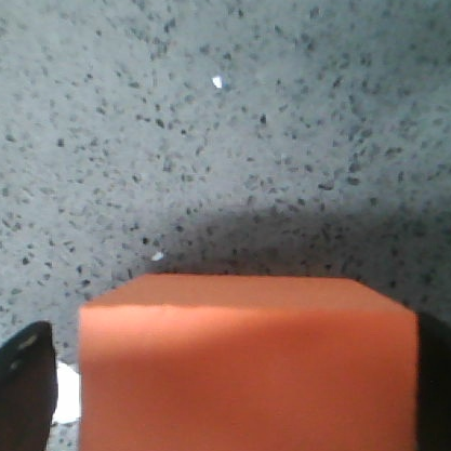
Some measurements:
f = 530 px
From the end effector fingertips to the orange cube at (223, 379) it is 2.4 cm.
